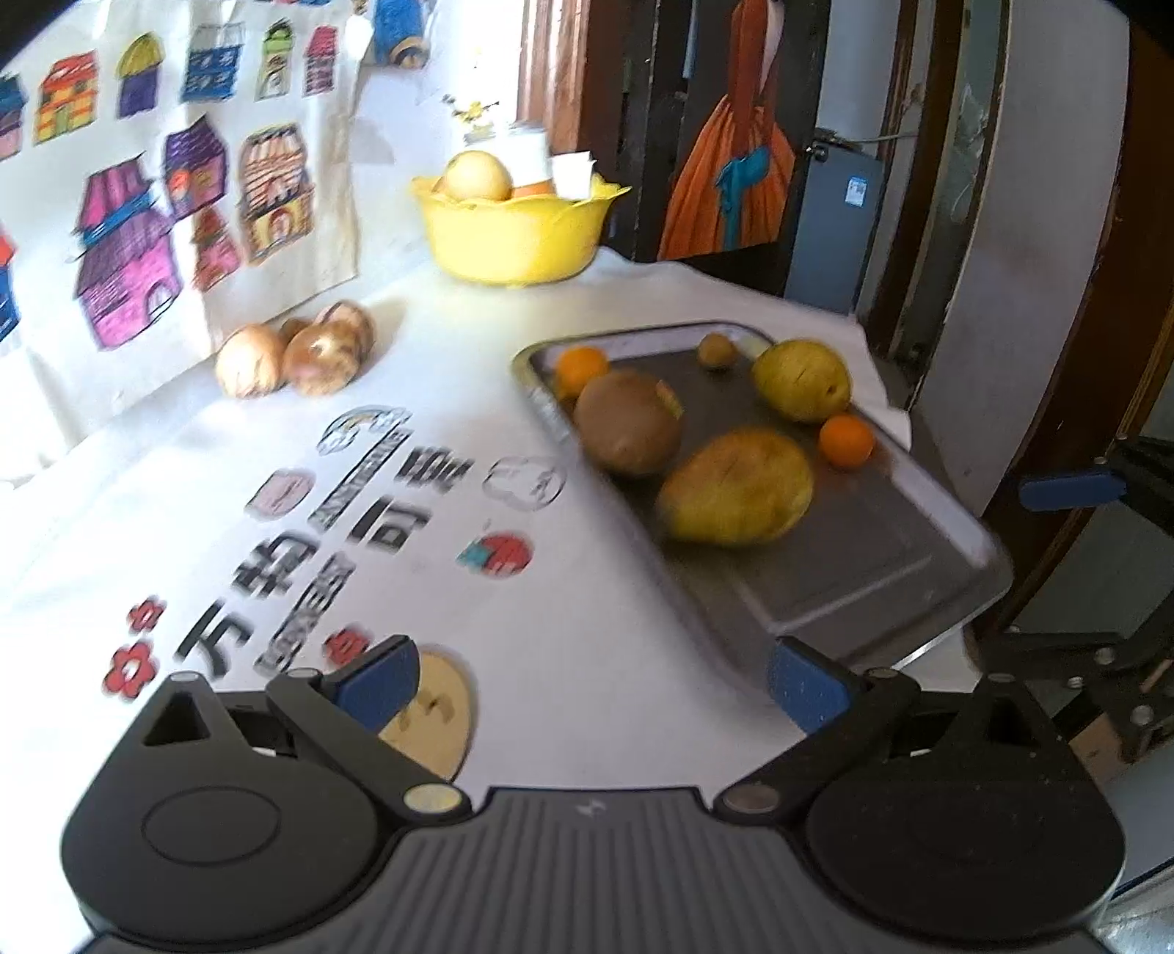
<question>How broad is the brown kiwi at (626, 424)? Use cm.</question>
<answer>Around 5.6 cm, I'd say.</answer>
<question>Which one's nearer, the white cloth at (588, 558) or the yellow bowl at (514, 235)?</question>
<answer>the white cloth</answer>
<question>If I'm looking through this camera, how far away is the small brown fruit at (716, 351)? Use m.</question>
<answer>The camera is 0.375 m from the small brown fruit at (716, 351).</answer>
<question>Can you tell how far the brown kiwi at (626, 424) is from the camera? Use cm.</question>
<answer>25.8 cm.</answer>
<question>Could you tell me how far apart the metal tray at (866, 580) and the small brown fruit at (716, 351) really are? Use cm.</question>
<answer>About 20.6 cm, straight-line.</answer>
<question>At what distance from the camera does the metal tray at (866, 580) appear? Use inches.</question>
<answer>The depth is 9.4 in.</answer>
